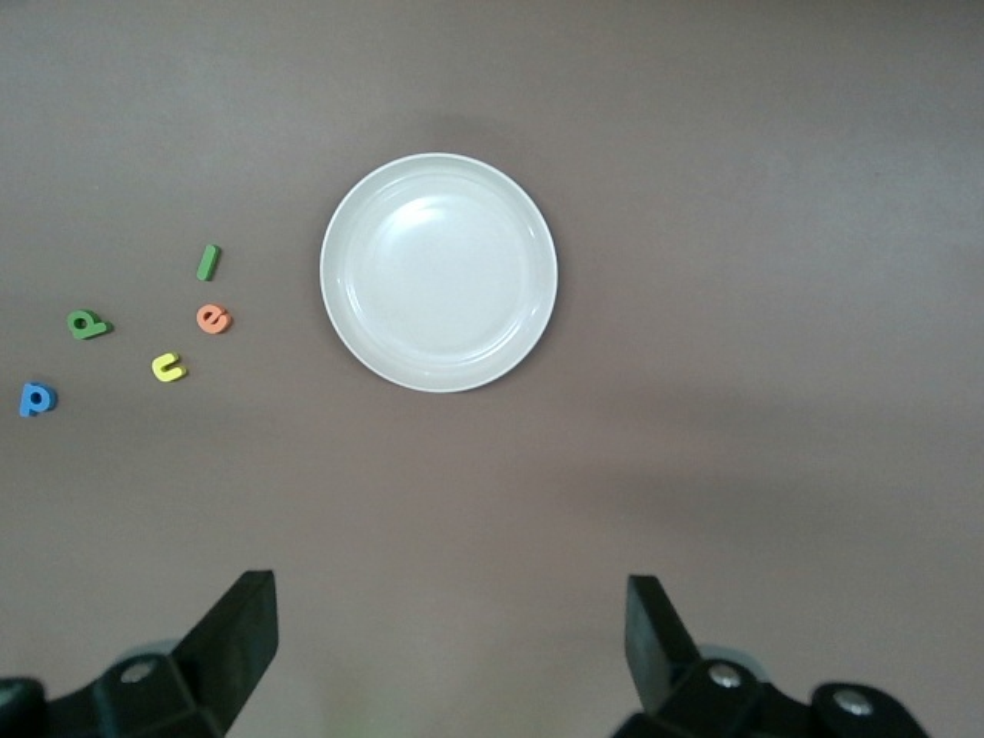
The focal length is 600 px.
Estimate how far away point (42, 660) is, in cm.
60.9
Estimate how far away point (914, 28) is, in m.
0.47
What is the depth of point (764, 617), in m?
0.58
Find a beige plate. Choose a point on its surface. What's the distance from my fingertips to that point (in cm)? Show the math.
Where the fingertips would meet: pixel (456, 588), depth ≈ 16.4 cm
Beige plate: pixel (438, 272), depth ≈ 51.7 cm
Forward = object depth − fingertip depth = 51.7 − 16.4 = 35.3 cm
Right of the fingertips ≈ -3.9 cm
Down from the fingertips ≈ -14.5 cm
Straight-line distance = √(forward² + right² + down²) = √(35.3² + (-3.9)² + (-14.5)²) = 38.4 cm
